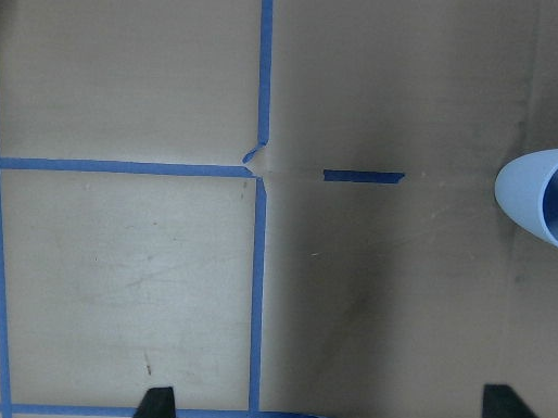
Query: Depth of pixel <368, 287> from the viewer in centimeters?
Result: 47.1 centimetres
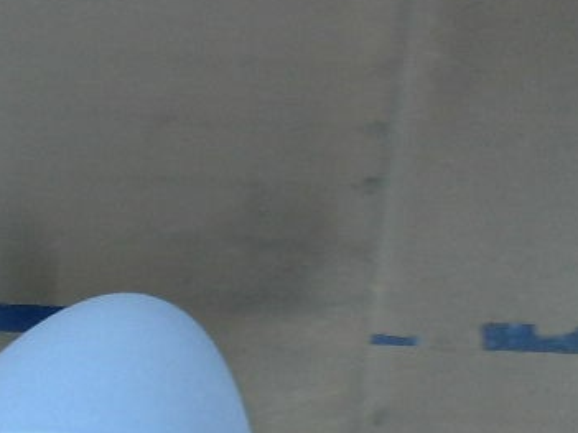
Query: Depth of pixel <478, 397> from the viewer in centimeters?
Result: 28.4 centimetres
